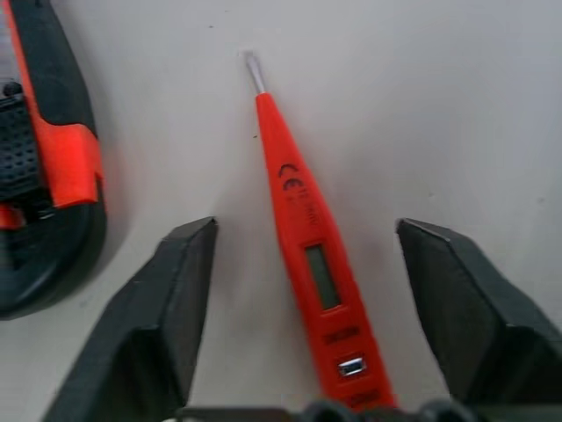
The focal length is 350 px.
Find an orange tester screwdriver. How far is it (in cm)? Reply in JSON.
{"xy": [307, 242], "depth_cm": 9.6}
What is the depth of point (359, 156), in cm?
10.9
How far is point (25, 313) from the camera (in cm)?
9.0
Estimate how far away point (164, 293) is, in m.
0.06
